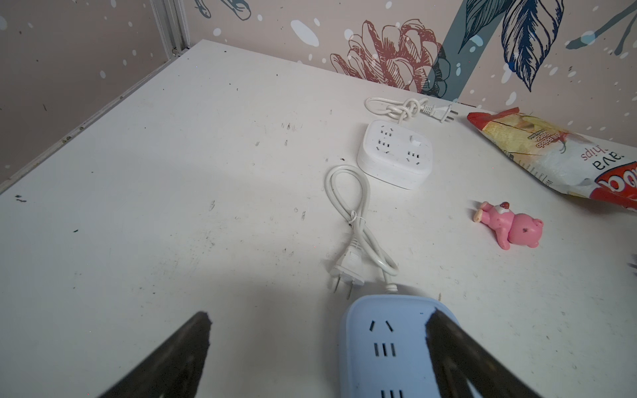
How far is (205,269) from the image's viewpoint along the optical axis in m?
0.202

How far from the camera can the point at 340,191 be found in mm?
284

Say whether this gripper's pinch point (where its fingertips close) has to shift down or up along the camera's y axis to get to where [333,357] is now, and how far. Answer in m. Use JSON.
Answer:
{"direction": "down", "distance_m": 0.071}

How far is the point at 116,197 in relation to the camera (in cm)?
22.9

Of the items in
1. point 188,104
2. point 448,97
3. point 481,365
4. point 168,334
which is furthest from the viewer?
point 448,97

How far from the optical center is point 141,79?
436 millimetres

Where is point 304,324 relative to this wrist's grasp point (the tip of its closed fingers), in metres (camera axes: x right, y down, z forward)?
(-0.010, 0.052, 0.095)

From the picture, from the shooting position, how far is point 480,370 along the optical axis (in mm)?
64

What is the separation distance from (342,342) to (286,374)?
0.158 ft

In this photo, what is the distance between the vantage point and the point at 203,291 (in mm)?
191

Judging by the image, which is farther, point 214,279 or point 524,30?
point 524,30

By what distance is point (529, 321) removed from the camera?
0.729ft

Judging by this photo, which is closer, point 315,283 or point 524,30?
point 315,283

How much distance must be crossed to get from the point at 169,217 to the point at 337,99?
32.7cm

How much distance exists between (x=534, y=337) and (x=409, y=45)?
48.3 cm

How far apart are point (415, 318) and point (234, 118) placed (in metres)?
0.323

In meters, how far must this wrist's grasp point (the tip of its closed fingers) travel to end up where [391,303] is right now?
0.111

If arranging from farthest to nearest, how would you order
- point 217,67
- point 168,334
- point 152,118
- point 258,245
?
point 217,67 → point 152,118 → point 258,245 → point 168,334

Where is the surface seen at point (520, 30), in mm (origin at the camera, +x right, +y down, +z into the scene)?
(388, -290, 425)

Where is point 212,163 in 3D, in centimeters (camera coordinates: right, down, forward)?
(-13.0, -3.6, 27.8)

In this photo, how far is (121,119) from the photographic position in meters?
0.297

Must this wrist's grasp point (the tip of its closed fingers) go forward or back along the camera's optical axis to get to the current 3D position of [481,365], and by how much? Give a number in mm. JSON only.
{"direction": "back", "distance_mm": 29}

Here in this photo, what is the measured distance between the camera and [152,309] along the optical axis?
0.177 m

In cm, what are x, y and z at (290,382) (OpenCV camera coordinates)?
(-2.0, 13.0, 16.5)

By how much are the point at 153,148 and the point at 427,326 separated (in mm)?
325

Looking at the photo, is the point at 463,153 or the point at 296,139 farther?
the point at 463,153

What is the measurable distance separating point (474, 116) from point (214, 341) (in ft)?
1.667
